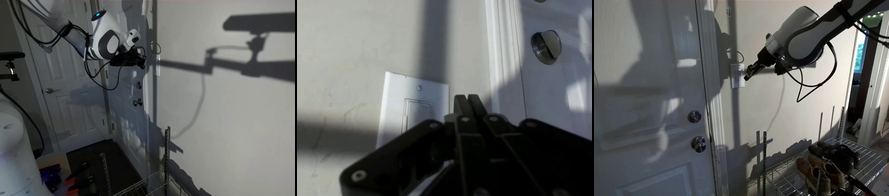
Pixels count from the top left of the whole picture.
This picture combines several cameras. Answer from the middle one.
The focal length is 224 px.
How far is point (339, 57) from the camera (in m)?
0.240
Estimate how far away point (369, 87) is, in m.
0.244
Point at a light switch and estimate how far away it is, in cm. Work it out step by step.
Location: (416, 110)
Edge pixels: (403, 115), (433, 118)
Apparent span = √((433 - 403)² + (118 - 115)²) = 30 px
True span ≈ 3.5 cm
Depth = focal length × true span / apparent span = 224 × 3.5 / 30 = 26.1 cm
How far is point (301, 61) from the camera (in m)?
0.223
